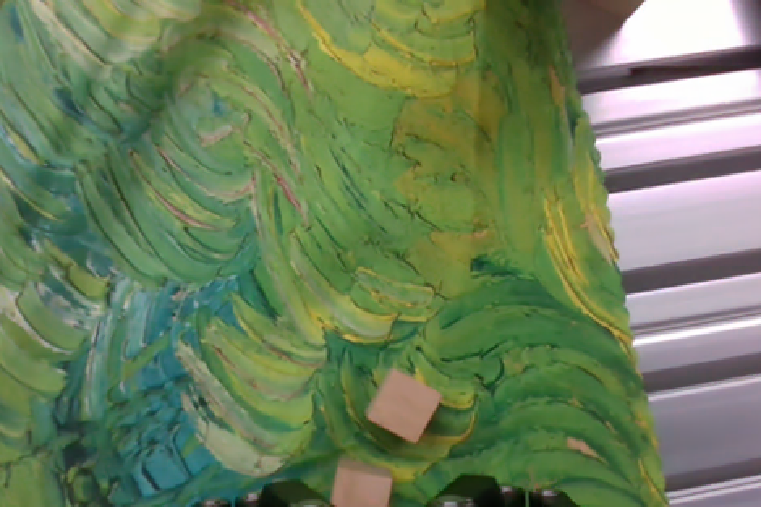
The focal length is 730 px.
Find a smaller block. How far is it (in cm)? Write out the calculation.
Pixel: (361, 491)
Edges: (334, 486), (388, 495)
Size in pixels = sqrt((388 - 334)^2 + (495 - 486)^2) = 55 px
True size ≈ 1.9 cm
Depth = focal length * true size / size in pixels = 730 * 1.9 / 55 = 25.2 cm
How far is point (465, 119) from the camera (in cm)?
28.4
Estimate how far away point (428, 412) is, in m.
0.258
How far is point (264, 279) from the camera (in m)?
0.276
